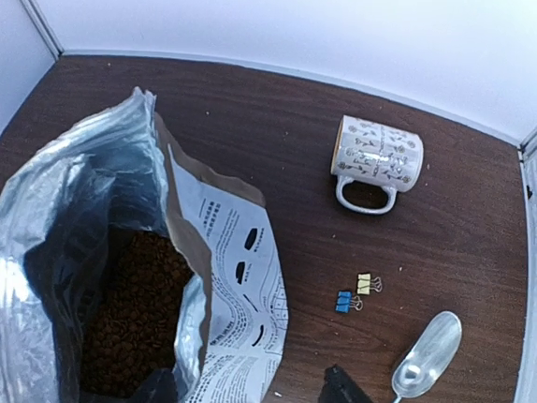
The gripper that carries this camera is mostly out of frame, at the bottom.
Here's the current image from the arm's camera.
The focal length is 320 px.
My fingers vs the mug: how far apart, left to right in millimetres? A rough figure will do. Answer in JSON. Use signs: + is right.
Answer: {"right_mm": 177}
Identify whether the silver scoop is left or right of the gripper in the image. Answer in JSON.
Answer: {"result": "right"}
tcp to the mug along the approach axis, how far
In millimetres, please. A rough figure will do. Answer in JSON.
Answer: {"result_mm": 320}
